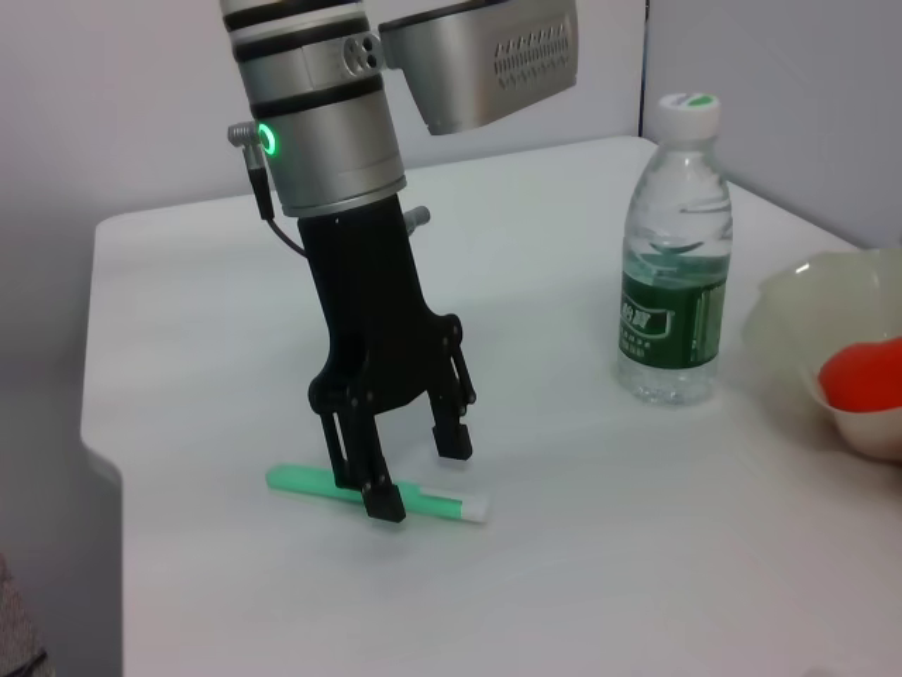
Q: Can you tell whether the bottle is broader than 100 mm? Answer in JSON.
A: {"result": false}
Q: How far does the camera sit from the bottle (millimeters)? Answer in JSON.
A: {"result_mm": 465}
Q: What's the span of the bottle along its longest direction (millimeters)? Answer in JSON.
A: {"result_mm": 178}
